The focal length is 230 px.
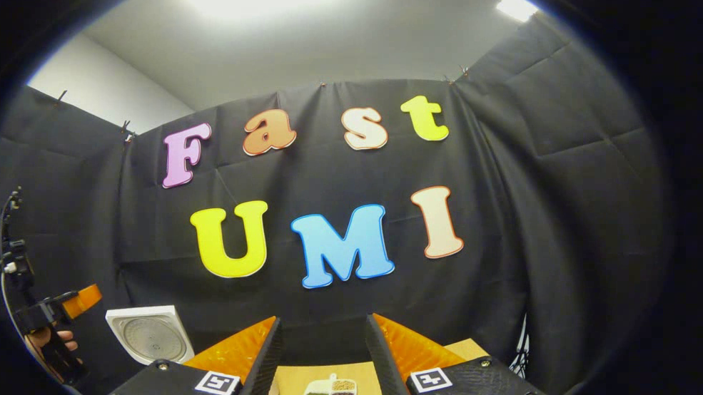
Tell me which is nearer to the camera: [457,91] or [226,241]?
[226,241]

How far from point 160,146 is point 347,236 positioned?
3.344ft

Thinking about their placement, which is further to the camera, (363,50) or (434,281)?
(363,50)

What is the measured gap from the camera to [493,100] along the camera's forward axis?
2.784 feet

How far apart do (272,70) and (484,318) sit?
3083 millimetres

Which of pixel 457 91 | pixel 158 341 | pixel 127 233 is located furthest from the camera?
pixel 457 91

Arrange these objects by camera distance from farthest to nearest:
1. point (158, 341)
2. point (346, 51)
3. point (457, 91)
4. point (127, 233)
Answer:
1. point (346, 51)
2. point (457, 91)
3. point (127, 233)
4. point (158, 341)

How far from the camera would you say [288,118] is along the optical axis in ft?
3.153

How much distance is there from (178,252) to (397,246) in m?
0.895

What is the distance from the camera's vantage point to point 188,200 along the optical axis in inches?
31.48

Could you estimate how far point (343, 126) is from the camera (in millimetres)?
987

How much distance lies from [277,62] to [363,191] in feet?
7.424

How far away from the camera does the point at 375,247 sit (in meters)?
0.851

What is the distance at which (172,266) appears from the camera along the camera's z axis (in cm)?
71.4

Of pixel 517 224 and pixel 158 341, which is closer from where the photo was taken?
pixel 158 341

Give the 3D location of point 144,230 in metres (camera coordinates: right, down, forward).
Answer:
(-0.903, 0.135, 0.707)

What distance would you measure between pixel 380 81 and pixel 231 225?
1.100 metres

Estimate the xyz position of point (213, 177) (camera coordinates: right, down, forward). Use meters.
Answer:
(-0.574, -0.113, 0.847)

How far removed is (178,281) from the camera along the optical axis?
2.314ft

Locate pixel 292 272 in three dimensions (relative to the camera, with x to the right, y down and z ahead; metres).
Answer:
(-0.214, 0.312, 0.797)

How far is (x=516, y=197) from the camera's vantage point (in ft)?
2.530

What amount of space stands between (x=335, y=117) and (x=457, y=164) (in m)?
0.597

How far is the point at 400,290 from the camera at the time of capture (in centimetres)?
80.7
